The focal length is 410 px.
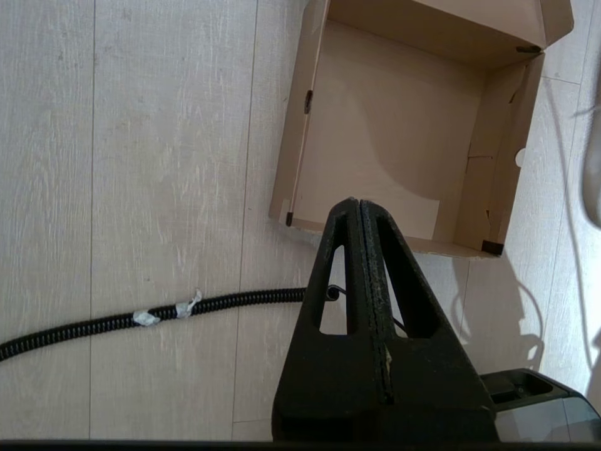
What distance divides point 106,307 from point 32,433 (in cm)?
20.9

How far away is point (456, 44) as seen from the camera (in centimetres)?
63.4

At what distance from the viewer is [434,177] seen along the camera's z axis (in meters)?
0.71

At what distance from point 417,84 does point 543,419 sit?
52.9 centimetres

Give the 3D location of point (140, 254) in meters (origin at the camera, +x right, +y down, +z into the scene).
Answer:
(-0.239, 0.043, 0.619)

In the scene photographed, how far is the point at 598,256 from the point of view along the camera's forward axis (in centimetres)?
83.9

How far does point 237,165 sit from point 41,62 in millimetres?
285

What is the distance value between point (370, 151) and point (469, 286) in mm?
326

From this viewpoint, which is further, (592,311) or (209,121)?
(592,311)

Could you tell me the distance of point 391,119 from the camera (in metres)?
0.68

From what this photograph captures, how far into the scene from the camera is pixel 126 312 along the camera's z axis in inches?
24.58

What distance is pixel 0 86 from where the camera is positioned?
549 millimetres

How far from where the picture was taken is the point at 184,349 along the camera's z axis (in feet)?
2.13

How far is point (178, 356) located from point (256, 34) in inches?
20.09

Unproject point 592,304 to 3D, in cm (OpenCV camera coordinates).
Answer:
(63.3, 17.1, 84.9)

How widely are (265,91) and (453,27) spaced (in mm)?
292

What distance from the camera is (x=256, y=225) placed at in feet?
2.15

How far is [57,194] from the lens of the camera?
582 millimetres

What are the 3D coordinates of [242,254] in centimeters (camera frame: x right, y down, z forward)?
(-9.4, 4.7, 65.6)

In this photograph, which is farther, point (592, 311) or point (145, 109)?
point (592, 311)
